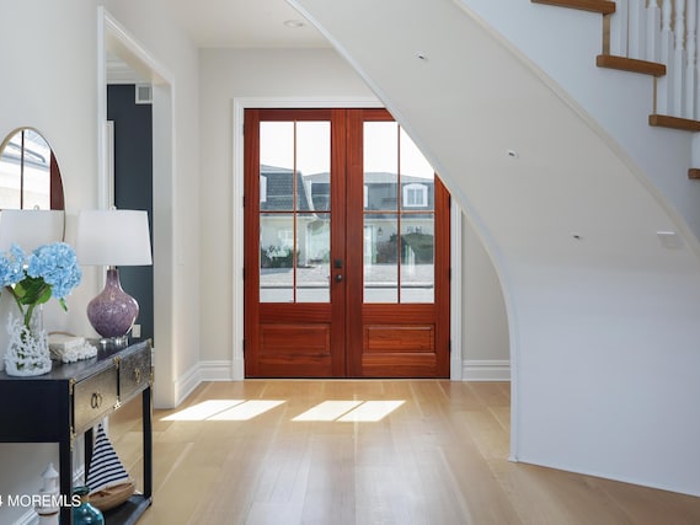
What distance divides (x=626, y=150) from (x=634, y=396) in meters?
1.24

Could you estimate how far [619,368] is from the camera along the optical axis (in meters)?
3.30

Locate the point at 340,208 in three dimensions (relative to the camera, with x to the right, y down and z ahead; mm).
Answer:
(-81, -447, 5840)

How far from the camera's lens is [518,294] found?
11.8 feet

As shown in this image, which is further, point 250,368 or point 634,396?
point 250,368

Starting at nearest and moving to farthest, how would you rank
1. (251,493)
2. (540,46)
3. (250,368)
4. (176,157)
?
(540,46)
(251,493)
(176,157)
(250,368)

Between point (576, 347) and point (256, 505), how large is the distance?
168 cm

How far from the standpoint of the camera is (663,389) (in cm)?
317

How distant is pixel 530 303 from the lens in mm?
3562

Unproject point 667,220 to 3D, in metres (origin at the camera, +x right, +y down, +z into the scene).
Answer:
(1.26, -0.17, 2.82)

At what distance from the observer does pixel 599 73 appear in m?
2.57

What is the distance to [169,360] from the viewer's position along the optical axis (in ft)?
16.0

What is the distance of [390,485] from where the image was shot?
129 inches

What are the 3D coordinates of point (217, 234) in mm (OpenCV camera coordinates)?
(-1089, -232, 5796)

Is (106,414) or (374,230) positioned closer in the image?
(106,414)

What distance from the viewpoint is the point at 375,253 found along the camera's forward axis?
5855mm

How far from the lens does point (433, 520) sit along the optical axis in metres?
2.85

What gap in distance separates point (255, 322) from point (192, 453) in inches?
83.1

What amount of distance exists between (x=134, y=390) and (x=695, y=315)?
2.40 m

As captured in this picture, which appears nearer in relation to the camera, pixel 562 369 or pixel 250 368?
pixel 562 369

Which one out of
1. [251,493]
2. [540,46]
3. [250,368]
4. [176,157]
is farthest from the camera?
[250,368]

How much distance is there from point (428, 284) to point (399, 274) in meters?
0.26

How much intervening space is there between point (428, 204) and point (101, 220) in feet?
11.4
